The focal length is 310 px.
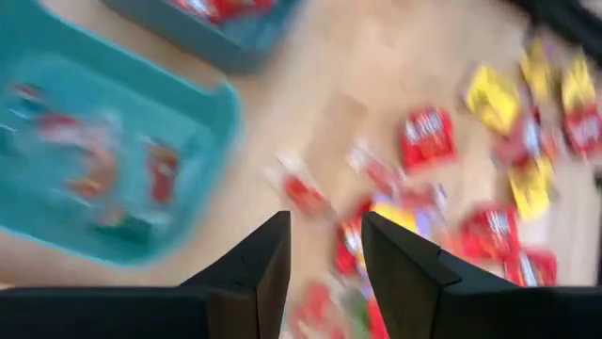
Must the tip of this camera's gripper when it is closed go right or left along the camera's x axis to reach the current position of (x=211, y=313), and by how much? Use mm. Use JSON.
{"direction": "left", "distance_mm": 22}

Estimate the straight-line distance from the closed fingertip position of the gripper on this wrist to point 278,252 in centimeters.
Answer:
3.6

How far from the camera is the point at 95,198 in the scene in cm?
24.0

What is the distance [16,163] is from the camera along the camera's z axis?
234 mm

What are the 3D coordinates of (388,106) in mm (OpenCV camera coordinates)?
(98, -77, 354)

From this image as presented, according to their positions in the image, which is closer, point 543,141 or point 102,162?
point 102,162

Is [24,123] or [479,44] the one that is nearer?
[24,123]

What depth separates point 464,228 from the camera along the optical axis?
13.49 inches

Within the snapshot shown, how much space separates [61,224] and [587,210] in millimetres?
606

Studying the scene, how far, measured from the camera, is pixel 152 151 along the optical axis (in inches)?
10.50

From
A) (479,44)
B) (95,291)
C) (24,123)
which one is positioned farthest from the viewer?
(479,44)

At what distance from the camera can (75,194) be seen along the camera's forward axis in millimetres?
237

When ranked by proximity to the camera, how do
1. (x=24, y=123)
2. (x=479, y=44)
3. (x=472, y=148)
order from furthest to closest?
(x=479, y=44)
(x=472, y=148)
(x=24, y=123)

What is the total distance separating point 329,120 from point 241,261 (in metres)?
0.275

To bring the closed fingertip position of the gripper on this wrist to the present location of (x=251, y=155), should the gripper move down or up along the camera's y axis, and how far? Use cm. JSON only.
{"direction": "up", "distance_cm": 3.5}

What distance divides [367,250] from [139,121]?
24.7 centimetres

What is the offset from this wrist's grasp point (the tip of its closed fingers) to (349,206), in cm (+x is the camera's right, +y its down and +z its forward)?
(3.7, 1.6, 20.5)

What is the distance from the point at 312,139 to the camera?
0.319m

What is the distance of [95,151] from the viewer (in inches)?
9.72

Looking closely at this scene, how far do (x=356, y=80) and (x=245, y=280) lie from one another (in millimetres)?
324

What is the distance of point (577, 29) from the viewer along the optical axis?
18.16 inches

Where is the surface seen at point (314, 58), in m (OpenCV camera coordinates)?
(0.012, -0.127, 0.339)

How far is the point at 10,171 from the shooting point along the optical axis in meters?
0.232

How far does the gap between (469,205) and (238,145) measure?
0.903 ft

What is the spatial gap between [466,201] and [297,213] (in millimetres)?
207

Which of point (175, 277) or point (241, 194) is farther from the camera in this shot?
point (241, 194)

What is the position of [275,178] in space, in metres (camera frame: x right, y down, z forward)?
(-0.028, 0.006, 0.299)
